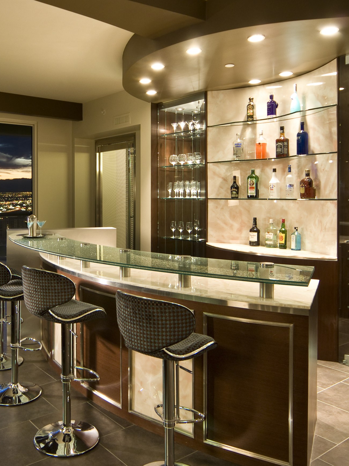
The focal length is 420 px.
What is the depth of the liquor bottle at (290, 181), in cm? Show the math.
Edges: (289, 164), (289, 198)
Real size ≈ 34.7 cm
Size in the image = 198 - 164 = 34 px
Depth = focal length · real size / size in the image = 420 · 34.7 / 34 = 428.6 cm
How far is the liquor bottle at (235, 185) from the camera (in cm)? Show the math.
Edges: (234, 175), (235, 199)
Real size ≈ 26.3 cm
Size in the image = √((235 - 234)² + (199 - 175)²) = 24 px
Depth = focal length · real size / size in the image = 420 · 26.3 / 24 = 460.2 cm
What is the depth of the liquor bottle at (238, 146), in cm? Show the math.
Edges: (238, 133), (238, 159)
Real size ≈ 29.3 cm
Size in the image = 159 - 133 = 26 px
Depth = focal length · real size / size in the image = 420 · 29.3 / 26 = 473.3 cm
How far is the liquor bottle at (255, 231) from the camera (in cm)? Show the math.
Edges: (254, 217), (254, 246)
Real size ≈ 32.1 cm
Size in the image = 246 - 217 = 29 px
Depth = focal length · real size / size in the image = 420 · 32.1 / 29 = 464.9 cm
